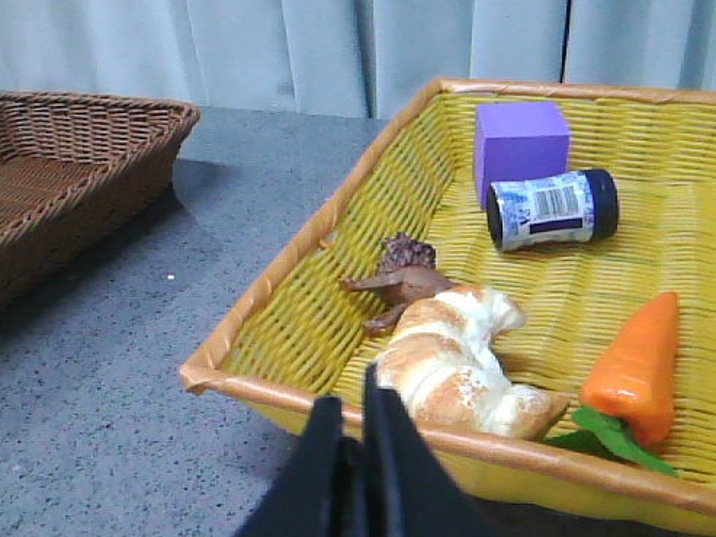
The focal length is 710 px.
(1) Find the difference in distance from the camera, the spot at pixel column 664, row 39 versus the spot at pixel column 475, row 140. Report lengths in cm. Format: JSON
Solution: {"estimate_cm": 9.7}
(2) Judge whether the spot at pixel column 591, row 359 lies more than 60 cm away from the camera. Format: JSON
Solution: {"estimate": false}
(3) Give the depth of the spot at pixel column 607, row 433 relative to the camera. Report lengths in cm. Format: JSON
Solution: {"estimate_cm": 28.4}
(4) Estimate how far from the lens the spot at pixel column 272, row 418 is. Report lengths in cm. Format: JSON
Solution: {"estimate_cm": 32.5}
(5) How far from the camera would you say the spot at pixel column 468, row 293 is? Report lengths in cm. Format: JSON
Solution: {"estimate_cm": 36.2}
(6) Report the depth value at the spot at pixel column 68, row 504. Report lengths in cm. Format: JSON
Solution: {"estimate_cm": 33.8}
(7) How far is the spot at pixel column 272, row 418 from the spot at pixel column 664, row 39? Report lengths in cm. Format: JSON
Solution: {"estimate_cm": 52.5}
